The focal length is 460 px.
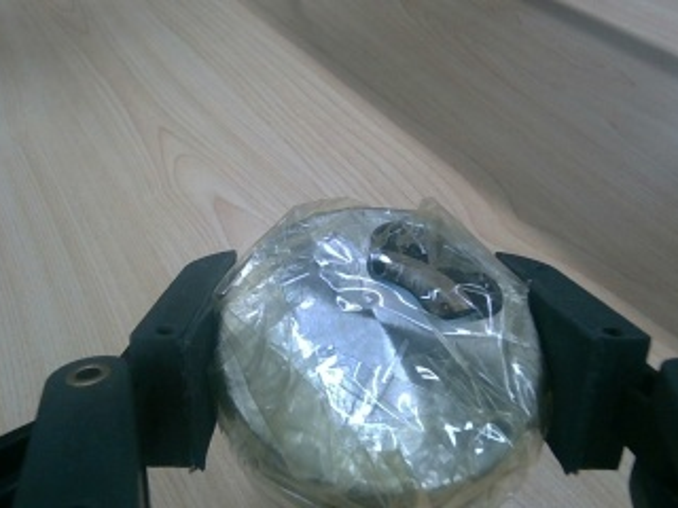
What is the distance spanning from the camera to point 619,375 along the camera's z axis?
71 millimetres

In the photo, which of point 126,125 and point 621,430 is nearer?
point 621,430

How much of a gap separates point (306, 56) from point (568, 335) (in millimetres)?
353

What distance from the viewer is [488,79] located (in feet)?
1.163

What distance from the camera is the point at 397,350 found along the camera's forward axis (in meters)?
0.075

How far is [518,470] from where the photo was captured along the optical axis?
0.072 meters

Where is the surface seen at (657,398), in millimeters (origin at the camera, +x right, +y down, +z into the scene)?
(44, 20, 64)

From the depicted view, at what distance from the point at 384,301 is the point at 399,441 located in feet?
0.075

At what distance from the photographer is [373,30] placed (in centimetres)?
39.4

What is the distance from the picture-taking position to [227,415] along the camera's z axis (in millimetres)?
75

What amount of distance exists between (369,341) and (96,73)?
38.2 cm

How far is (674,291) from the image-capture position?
0.809ft

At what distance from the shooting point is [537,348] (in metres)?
0.079

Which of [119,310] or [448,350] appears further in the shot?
[119,310]

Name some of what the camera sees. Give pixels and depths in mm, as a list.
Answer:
- wrapped jar (378,350): 75 mm

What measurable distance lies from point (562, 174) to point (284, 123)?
18.6 centimetres

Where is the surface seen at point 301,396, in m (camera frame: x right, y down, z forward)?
(-0.006, 0.023, 0.073)

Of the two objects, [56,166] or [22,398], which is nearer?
[22,398]
